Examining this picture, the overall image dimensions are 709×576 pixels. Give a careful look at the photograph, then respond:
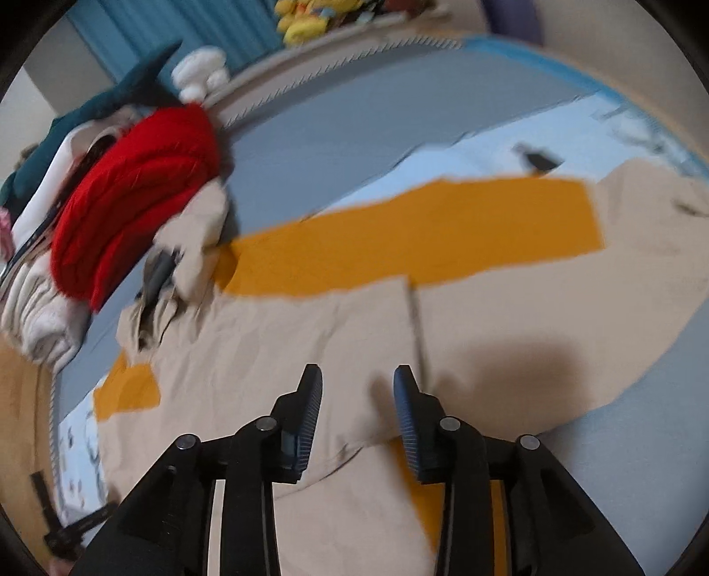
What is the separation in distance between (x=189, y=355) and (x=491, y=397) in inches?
12.19

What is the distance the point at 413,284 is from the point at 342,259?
7.5cm

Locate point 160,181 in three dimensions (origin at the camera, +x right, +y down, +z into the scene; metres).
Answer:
(-0.386, -0.233, 0.400)

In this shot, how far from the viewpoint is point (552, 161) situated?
9.28 inches

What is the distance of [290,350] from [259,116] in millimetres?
784

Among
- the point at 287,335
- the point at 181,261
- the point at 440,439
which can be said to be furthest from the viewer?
the point at 181,261

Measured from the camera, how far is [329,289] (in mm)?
249

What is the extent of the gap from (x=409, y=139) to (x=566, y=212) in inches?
9.35

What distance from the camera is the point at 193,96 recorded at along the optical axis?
63.8cm

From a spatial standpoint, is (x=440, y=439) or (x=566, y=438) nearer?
(x=440, y=439)

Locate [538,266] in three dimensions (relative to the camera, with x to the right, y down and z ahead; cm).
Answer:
(14.4, -2.6, 18.2)

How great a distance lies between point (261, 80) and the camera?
0.677m

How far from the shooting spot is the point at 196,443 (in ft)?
0.217

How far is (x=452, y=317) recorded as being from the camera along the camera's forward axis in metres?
0.191

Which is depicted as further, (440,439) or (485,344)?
(485,344)

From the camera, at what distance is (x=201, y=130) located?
1.514ft

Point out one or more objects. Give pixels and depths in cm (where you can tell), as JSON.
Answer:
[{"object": "grey bed", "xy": [354, 106], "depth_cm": 46.0}, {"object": "blue curtain", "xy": [177, 22]}]

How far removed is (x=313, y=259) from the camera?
0.270 meters
